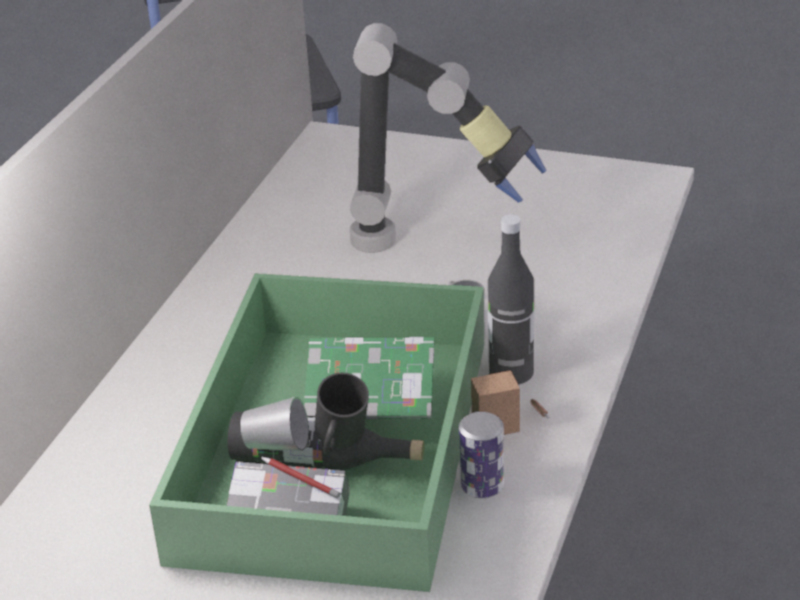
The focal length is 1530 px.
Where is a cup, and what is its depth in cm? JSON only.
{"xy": [276, 426], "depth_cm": 229.2}
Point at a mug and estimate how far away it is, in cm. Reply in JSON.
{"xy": [341, 410], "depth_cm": 237.0}
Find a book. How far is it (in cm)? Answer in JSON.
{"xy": [381, 369], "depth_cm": 243.1}
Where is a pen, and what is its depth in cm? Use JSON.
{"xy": [303, 477], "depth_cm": 223.8}
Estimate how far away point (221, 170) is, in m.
2.96
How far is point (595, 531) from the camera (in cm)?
316.5
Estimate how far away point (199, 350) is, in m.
2.68
